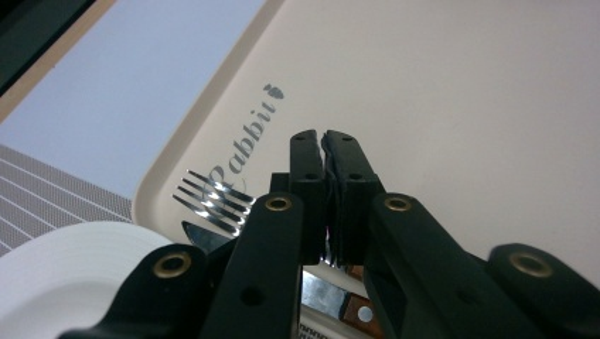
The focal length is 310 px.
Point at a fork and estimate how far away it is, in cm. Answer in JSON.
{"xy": [224, 208], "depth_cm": 18.3}
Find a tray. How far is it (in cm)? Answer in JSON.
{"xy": [459, 91], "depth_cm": 18.1}
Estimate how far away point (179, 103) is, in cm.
24.7
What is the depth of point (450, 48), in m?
0.20
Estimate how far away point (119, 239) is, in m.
0.15
